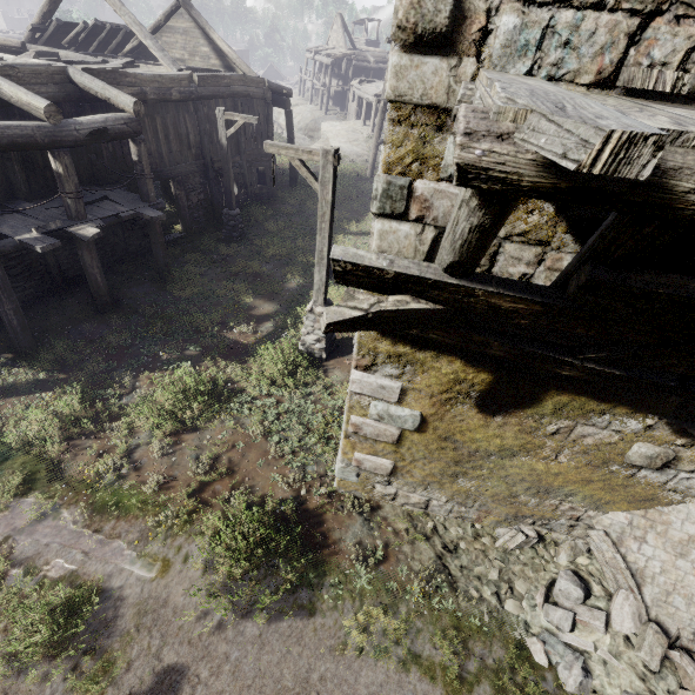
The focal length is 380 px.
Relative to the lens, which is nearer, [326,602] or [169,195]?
[326,602]

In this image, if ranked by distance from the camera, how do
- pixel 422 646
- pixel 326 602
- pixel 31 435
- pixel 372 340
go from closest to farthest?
1. pixel 372 340
2. pixel 422 646
3. pixel 326 602
4. pixel 31 435

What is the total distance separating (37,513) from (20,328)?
5.35 metres

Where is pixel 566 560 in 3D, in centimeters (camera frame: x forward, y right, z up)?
(610, 355, -346)

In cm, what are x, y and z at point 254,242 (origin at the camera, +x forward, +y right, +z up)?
(1610, -397, 446)

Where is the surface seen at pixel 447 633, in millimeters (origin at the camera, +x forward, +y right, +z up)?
(5243, 1399, -4004)

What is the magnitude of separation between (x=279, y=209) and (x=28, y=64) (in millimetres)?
10541

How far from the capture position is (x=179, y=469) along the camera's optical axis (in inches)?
286

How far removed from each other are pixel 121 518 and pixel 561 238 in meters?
7.58

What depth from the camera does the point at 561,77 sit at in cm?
283

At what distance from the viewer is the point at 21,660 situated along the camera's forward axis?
481 centimetres

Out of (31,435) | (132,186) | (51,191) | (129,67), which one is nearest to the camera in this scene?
(31,435)

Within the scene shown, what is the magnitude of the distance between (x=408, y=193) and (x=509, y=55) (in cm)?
120

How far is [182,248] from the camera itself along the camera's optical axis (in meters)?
15.0

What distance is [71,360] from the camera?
31.5ft

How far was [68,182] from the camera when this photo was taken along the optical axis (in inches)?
373

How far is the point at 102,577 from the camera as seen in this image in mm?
5552

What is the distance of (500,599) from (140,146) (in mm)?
13678

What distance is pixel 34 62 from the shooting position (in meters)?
10.2

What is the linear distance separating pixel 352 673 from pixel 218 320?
9.37 meters

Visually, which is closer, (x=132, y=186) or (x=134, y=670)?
(x=134, y=670)

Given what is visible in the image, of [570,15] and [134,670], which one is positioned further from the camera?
[134,670]

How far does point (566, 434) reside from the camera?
193 inches
